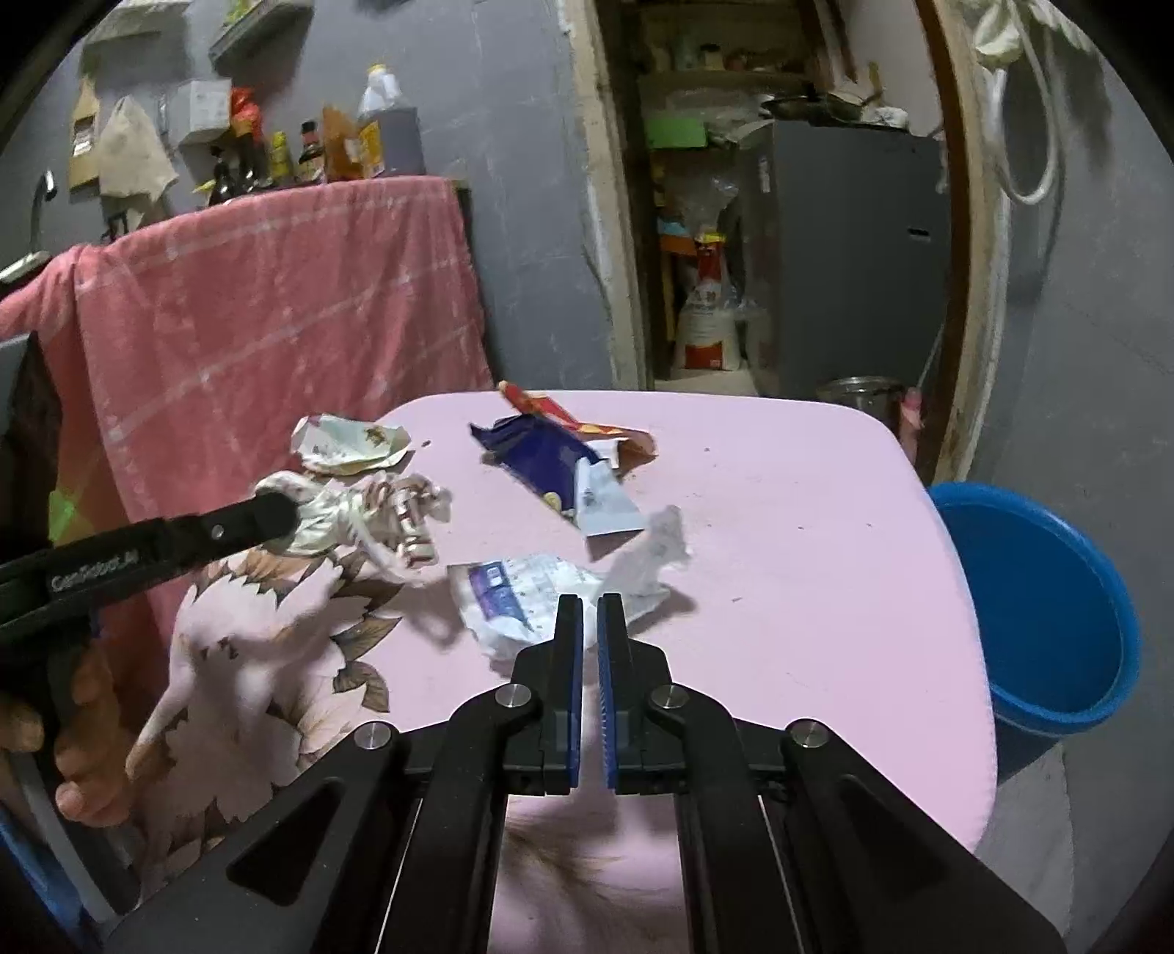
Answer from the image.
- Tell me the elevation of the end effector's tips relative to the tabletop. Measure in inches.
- The tool tip's height over the tabletop is 1.7 inches.
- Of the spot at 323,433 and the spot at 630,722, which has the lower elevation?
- The one that's lower is the spot at 323,433.
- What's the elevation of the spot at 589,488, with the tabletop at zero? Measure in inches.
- Relative to the tabletop, the height of the spot at 589,488 is 1.1 inches.
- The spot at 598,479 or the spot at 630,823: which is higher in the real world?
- The one that's higher is the spot at 598,479.
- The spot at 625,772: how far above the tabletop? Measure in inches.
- The spot at 625,772 is 2.8 inches above the tabletop.
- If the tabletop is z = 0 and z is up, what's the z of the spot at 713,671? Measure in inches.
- Relative to the tabletop, the height of the spot at 713,671 is 0.0 inches.
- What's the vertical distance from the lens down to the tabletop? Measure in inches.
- The camera is 5.7 inches above the tabletop.
